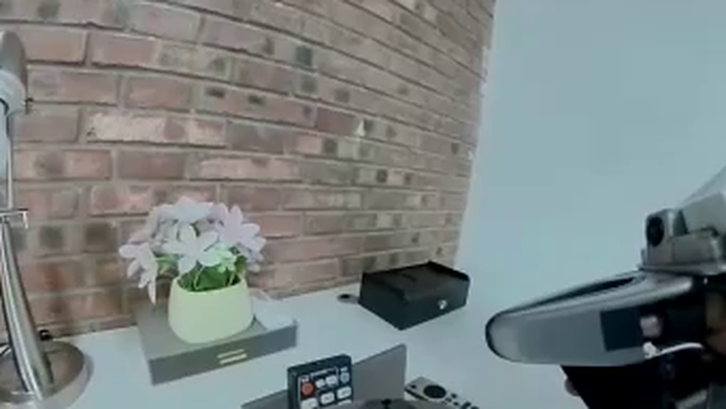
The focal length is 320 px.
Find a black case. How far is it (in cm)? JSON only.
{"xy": [407, 297], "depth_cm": 63.9}
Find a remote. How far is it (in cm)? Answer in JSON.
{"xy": [322, 384], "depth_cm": 21.1}
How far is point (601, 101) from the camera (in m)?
0.80
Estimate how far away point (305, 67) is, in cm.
59.1
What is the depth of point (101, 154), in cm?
39.5
